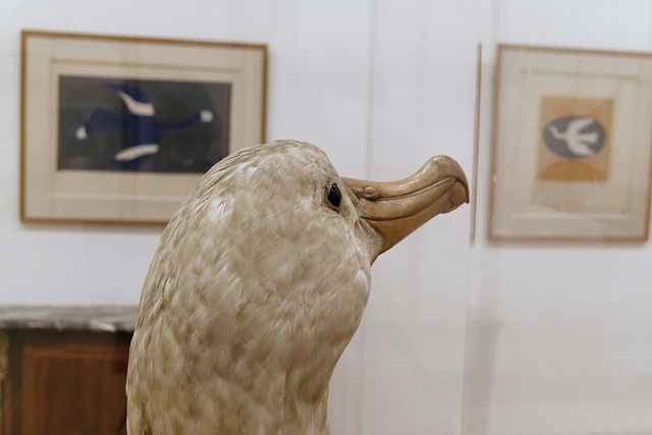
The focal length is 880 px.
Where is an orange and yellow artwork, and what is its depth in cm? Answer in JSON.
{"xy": [574, 139], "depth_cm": 272.7}
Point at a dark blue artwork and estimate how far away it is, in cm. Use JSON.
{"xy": [142, 124], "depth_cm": 293.2}
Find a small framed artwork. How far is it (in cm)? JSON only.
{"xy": [130, 122], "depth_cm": 292.5}
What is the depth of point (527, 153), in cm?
282.4
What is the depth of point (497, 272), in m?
2.96
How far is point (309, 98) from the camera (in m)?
2.99
